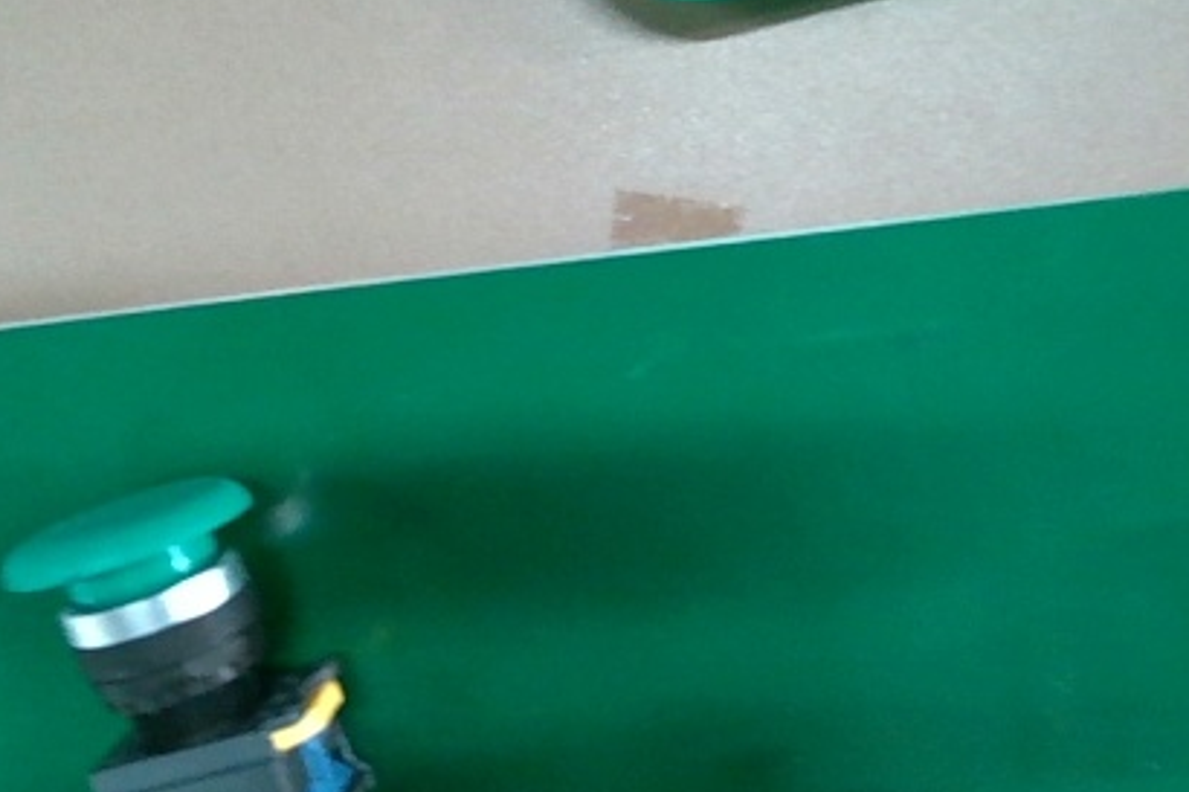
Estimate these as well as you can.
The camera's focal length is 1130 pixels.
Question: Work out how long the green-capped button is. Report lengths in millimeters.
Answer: about 41 millimetres

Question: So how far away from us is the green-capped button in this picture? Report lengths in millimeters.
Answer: about 178 millimetres

